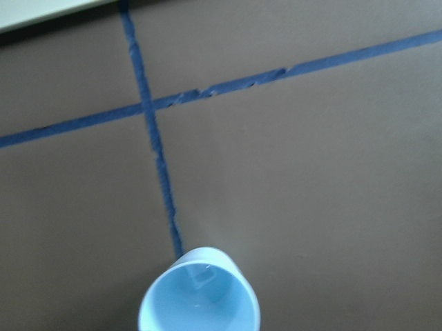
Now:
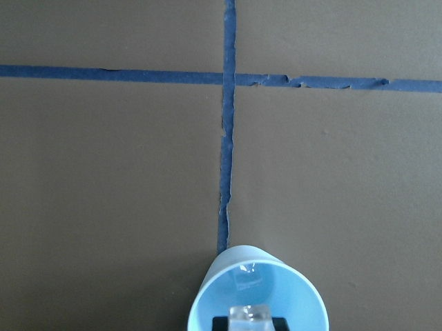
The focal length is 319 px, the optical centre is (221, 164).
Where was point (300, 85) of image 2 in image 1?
[211, 95]
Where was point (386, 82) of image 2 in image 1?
[286, 70]
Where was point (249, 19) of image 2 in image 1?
[151, 49]
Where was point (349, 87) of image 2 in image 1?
[255, 83]
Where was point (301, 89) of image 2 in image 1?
[213, 97]
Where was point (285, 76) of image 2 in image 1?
[196, 90]
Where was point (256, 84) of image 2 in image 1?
[173, 104]
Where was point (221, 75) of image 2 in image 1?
[140, 105]
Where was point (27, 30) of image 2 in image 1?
out of view
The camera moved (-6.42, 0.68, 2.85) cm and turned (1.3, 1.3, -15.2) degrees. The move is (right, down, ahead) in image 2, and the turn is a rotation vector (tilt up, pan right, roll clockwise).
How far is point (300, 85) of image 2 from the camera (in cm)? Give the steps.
Match in image 1: (211, 95)
Lens distortion: small
With the camera's turn undone = (211, 95) rotated by (-1.3, -1.3, 15.2) degrees = (221, 101)
Disparity in x = 221 − 300 = -79 px
Pixels from centre = 221 − 221 = 0 px
Depth = (focal length × move right − pixels from centre × move ahead) / disparity = (319 × (-6.42) − 0 × 2.85) / (-79) = (-2047.98 − 0) / (-79) = -2047.98 / (-79) = 25.9 cm
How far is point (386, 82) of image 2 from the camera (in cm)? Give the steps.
Match in image 1: (286, 70)
Lens distortion: small
With the camera's turn undone = (286, 70) rotated by (-1.3, -1.3, 15.2) degrees = (299, 97)
Disparity in x = 299 − 386 = -87 px
Pixels from centre = 299 − 221 = 78 px
Depth = (focal length × move right − pixels from centre × move ahead) / disparity = (319 × (-6.42) − 78 × 2.85) / (-87) = (-2047.98 − 222.3) / (-87) = -2270.28 / (-87) = 26.1 cm
